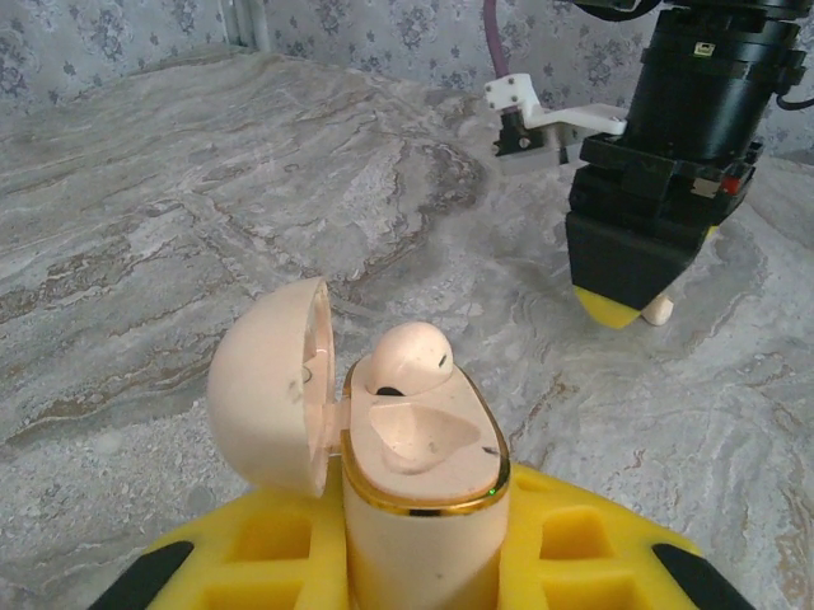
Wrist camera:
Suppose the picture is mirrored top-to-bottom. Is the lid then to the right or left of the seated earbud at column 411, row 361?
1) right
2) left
2
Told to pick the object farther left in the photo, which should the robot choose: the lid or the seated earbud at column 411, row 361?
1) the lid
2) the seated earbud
1
